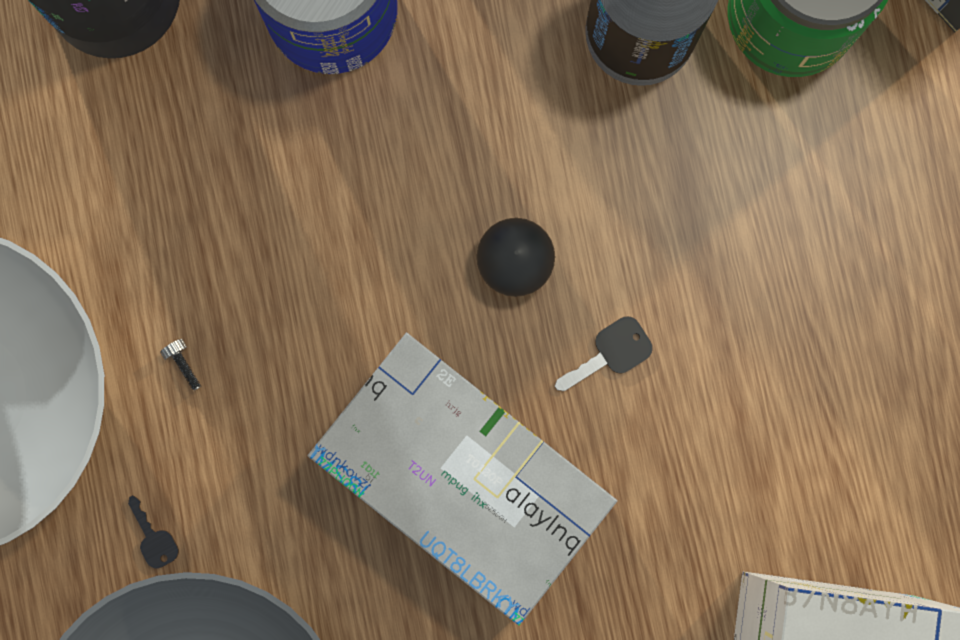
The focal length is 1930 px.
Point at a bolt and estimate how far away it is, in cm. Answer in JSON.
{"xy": [181, 362], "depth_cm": 105.3}
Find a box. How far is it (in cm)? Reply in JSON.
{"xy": [462, 478], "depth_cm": 98.7}
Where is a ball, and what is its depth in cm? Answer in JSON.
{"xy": [515, 257], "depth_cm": 102.5}
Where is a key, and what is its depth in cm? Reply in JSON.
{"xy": [153, 539], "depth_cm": 105.1}
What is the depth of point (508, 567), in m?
0.983
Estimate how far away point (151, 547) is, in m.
1.051
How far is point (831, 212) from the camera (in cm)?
107.0
